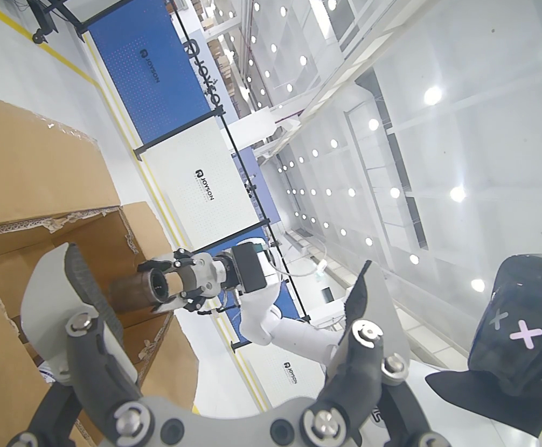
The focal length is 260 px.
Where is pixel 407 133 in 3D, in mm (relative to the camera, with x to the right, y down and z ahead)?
(2414, -1591, 5081)

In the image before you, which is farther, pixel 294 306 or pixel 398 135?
pixel 398 135

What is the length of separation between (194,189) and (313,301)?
4.64m

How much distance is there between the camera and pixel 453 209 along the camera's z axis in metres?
4.76

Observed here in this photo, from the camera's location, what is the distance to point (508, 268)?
44.6 centimetres

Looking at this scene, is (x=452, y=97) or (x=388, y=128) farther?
(x=388, y=128)

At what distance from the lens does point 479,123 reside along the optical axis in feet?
13.34

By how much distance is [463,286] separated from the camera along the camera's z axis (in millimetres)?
4996

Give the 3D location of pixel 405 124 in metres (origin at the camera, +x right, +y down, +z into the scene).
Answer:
(2.368, -1.742, 5.049)

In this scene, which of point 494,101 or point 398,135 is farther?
point 398,135

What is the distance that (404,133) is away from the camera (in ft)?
16.78

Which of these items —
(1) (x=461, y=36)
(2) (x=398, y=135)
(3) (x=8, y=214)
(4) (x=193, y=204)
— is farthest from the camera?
(2) (x=398, y=135)

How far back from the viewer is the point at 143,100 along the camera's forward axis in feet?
9.58

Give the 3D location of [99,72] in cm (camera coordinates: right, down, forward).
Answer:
(-197.0, -177.9, 282.5)

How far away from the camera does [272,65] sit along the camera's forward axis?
722.7cm

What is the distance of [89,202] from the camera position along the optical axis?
333 mm

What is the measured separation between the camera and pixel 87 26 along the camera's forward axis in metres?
2.71

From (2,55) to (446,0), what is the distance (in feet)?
16.98

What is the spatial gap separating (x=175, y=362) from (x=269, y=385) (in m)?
3.82

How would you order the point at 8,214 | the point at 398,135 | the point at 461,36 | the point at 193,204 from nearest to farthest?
the point at 8,214 < the point at 193,204 < the point at 461,36 < the point at 398,135

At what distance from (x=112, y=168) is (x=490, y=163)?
4.97 meters

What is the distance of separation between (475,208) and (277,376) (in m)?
4.04

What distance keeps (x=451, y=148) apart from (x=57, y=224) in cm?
536.6
